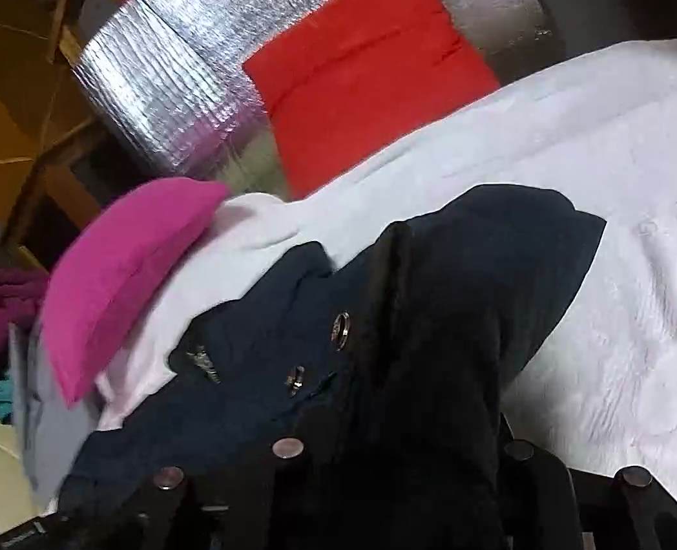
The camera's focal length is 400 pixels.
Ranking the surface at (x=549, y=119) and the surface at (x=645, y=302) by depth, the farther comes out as the surface at (x=549, y=119).
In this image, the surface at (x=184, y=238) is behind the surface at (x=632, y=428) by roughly 39.2 cm.
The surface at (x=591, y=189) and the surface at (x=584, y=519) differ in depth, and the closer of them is the surface at (x=584, y=519).
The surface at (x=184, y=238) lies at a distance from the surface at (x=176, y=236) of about 1.5 cm.
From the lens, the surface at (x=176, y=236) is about 50.0 cm away.
